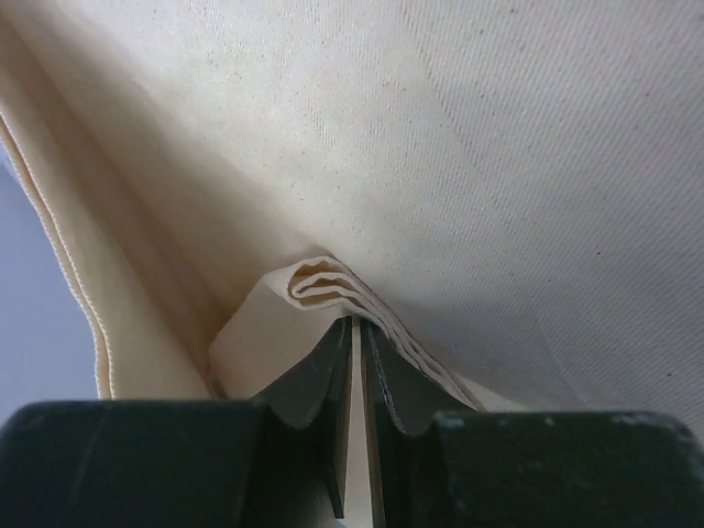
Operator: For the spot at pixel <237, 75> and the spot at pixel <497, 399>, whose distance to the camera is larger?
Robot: spot at pixel <497, 399>
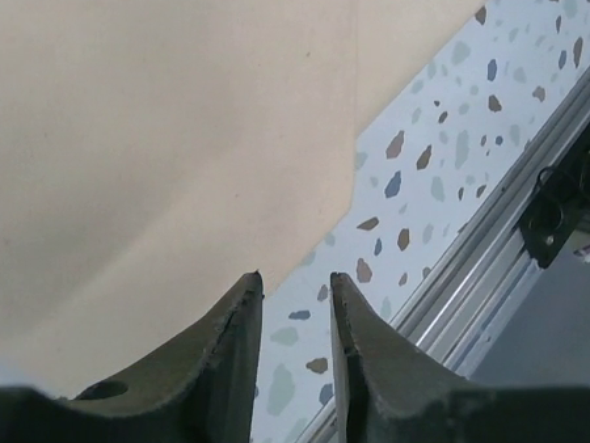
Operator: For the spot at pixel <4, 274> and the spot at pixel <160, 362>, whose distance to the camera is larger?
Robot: spot at pixel <4, 274>
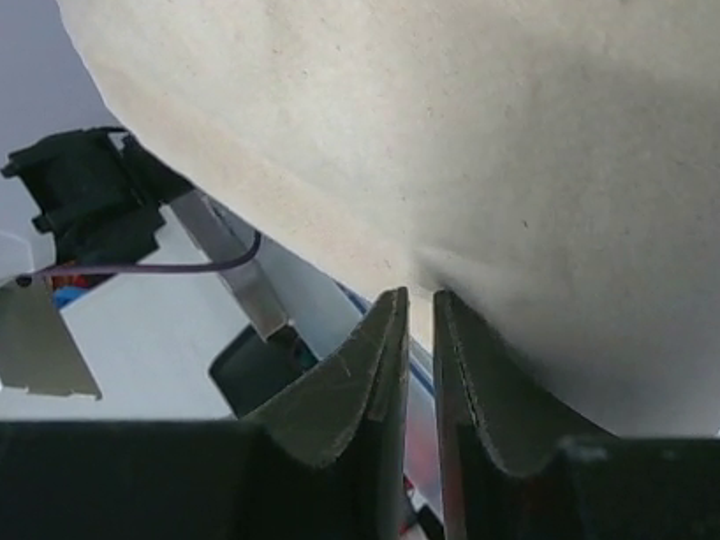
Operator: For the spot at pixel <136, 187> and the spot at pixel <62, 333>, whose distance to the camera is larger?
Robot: spot at pixel <62, 333>
